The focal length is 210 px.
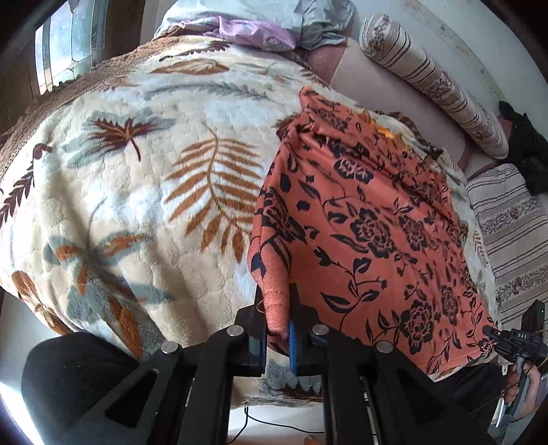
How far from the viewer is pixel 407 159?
0.383 meters

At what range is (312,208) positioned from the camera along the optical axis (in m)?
0.218

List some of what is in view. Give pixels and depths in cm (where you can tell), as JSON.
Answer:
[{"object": "striped bolster", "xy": [431, 81]}, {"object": "cream leaf-patterned blanket", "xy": [136, 191], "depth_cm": 16.0}]

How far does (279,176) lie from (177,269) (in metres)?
0.136

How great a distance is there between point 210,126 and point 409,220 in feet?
1.074

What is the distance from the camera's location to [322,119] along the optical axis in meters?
0.305

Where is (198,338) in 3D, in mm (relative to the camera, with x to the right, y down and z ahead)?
(-52, 71, 127)

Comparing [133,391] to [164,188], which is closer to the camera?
[133,391]

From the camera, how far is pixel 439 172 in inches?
20.88

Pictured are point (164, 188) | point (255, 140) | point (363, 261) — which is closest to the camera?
point (164, 188)

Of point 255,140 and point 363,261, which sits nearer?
point 363,261

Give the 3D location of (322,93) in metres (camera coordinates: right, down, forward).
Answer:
(0.126, -0.364, 0.440)

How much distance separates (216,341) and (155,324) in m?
0.087

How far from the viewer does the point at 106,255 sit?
12.6 cm

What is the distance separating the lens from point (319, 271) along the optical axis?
0.605 ft

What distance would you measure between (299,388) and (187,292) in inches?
4.97

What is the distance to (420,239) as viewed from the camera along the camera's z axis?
0.273 metres

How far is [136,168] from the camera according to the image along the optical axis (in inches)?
6.68
